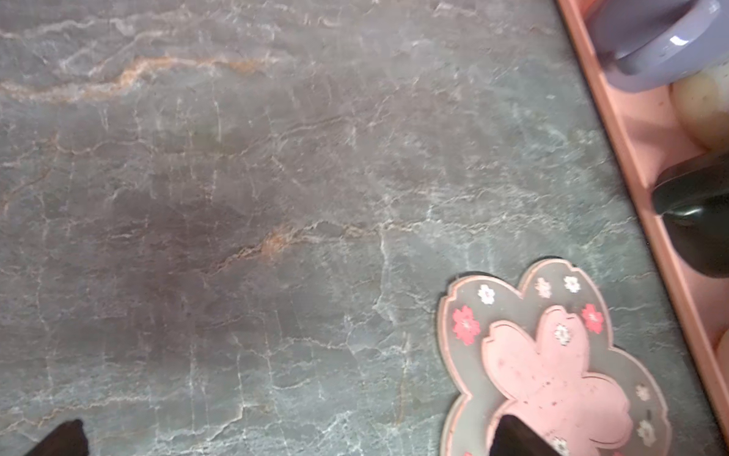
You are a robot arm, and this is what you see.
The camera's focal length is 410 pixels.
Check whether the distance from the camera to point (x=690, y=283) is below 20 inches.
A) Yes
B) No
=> A
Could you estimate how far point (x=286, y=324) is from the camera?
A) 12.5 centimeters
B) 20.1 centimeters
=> B
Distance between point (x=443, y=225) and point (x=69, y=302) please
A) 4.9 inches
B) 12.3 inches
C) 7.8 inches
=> C
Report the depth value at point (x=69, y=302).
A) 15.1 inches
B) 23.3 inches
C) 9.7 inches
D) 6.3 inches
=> D
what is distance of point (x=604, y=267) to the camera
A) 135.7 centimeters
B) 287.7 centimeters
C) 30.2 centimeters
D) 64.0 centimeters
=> C
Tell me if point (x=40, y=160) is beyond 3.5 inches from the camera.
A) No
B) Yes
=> B
